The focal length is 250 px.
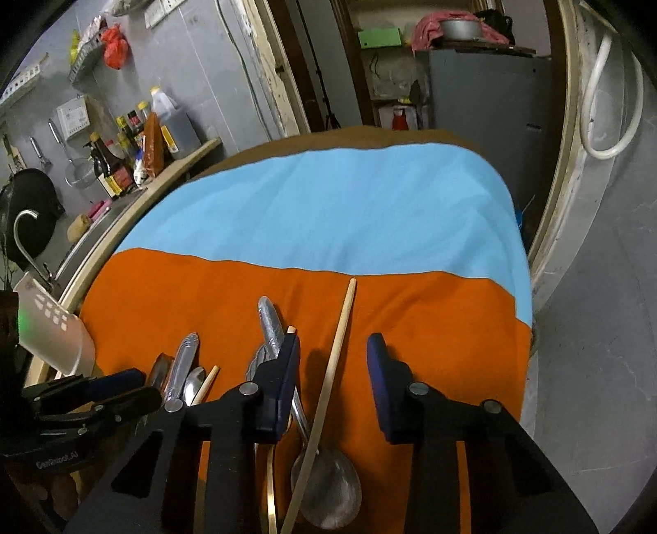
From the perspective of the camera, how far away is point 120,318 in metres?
0.20

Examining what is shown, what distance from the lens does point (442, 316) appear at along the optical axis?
132 mm

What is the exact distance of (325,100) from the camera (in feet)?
4.72

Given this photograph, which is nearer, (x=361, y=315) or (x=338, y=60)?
(x=361, y=315)

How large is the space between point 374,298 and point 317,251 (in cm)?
5.7

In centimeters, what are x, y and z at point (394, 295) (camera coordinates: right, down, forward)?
(3.8, 1.1, 14.7)

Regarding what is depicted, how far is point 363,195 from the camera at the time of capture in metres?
0.20

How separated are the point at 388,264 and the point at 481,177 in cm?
12.5

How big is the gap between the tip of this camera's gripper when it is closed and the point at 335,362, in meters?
0.009

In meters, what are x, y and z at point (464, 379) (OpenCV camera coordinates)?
(0.069, 0.053, 0.109)

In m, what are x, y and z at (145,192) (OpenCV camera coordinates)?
(-0.474, -0.218, 0.495)

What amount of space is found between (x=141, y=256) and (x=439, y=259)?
1.046 ft

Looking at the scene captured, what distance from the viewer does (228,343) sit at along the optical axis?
156 mm

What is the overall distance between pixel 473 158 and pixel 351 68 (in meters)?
1.64

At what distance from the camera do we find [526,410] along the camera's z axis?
55.8cm

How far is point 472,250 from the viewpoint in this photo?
0.15m

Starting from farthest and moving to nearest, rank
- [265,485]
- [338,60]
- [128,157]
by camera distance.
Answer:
[338,60] > [128,157] > [265,485]

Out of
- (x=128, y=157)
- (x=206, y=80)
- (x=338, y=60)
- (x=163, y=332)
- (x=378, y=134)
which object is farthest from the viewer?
(x=338, y=60)

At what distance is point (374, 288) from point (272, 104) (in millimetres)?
580

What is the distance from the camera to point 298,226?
7.97 inches

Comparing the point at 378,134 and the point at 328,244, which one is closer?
the point at 328,244

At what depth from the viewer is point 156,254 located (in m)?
0.24

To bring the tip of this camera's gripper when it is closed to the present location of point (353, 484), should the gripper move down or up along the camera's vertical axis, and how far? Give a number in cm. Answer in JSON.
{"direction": "down", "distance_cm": 6.1}

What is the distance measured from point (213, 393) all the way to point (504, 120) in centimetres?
103.0

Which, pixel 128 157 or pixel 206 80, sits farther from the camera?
pixel 128 157

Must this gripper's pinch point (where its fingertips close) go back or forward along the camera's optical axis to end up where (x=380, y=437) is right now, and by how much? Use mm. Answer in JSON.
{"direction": "back", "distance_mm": 25}

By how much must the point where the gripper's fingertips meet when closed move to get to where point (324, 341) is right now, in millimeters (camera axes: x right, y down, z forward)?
(-4, 1, 14)
